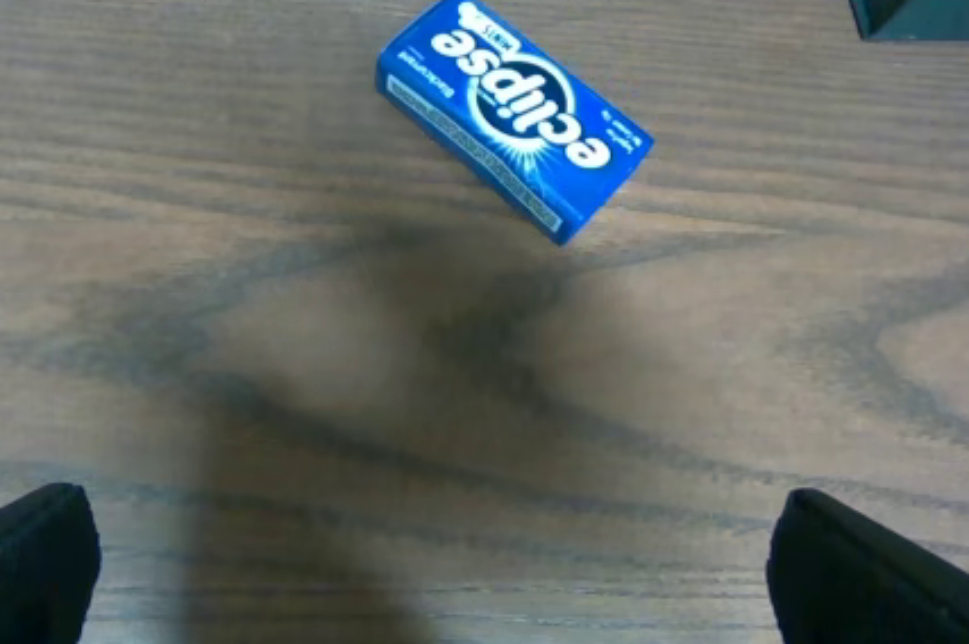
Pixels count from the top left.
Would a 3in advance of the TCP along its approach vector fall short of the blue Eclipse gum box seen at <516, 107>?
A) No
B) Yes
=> B) Yes
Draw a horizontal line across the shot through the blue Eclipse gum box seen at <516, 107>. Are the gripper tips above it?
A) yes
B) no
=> B) no
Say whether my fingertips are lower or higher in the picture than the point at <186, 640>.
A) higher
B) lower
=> A) higher
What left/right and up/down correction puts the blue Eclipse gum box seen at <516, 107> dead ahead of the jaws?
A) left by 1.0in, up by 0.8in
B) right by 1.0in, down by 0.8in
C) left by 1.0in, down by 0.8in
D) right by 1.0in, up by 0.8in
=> D) right by 1.0in, up by 0.8in
